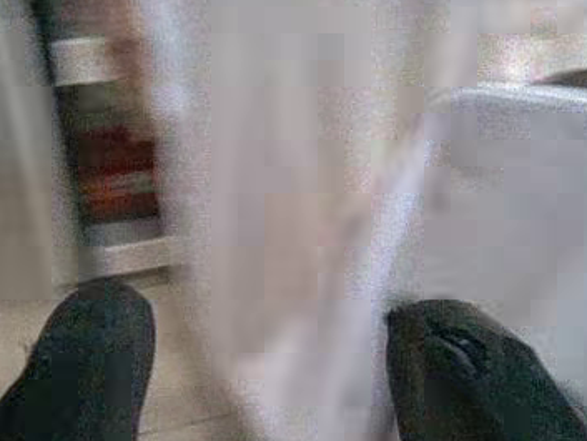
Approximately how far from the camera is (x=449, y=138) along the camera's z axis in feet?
1.095

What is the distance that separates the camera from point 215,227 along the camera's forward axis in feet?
1.866

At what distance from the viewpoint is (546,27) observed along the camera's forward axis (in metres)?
0.396

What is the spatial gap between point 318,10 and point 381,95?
0.068 metres

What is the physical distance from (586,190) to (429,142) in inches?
2.98

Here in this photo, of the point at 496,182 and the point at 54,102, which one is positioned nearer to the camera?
the point at 496,182

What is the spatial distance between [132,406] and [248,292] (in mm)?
522

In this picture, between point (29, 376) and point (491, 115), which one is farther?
point (491, 115)

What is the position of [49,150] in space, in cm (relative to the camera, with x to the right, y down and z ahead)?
(-34.2, -9.8, 92.4)

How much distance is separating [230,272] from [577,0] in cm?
33.4

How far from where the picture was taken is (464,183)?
0.337 metres

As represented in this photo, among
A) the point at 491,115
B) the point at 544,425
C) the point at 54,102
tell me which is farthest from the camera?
the point at 54,102

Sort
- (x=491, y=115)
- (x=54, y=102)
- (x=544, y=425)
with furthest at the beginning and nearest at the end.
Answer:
(x=54, y=102) > (x=491, y=115) > (x=544, y=425)

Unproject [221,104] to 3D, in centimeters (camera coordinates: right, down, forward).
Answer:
(-5.4, -8.5, 50.6)

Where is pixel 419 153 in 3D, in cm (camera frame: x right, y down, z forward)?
(6.1, -3.2, 34.5)

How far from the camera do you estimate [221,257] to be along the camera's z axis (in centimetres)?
58.6

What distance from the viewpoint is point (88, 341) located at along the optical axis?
0.259ft

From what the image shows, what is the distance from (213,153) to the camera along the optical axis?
529mm

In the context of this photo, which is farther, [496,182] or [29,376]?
[496,182]

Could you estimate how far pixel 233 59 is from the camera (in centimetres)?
48.6

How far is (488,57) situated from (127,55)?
25.4 cm

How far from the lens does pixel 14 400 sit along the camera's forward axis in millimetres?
68

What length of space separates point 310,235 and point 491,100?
0.812 feet
